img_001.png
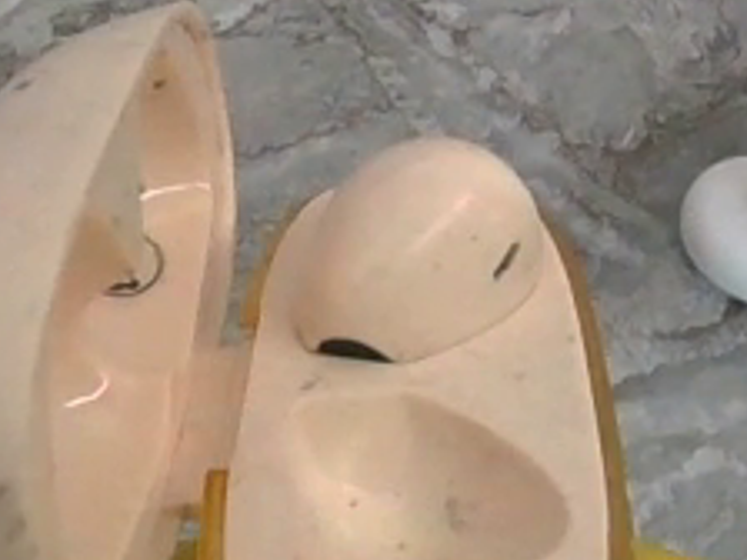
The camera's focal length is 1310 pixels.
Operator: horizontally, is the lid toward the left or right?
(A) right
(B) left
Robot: B
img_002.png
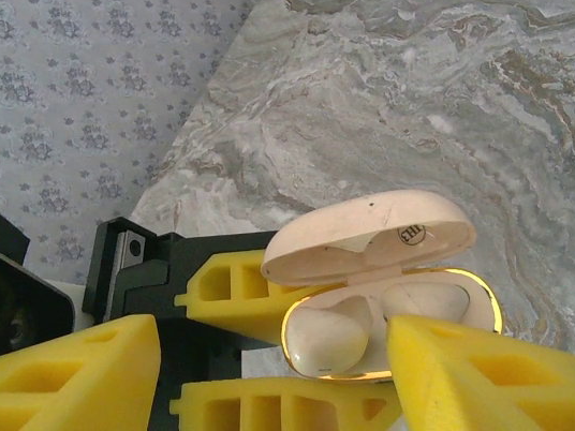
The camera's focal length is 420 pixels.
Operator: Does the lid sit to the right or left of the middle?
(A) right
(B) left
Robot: A
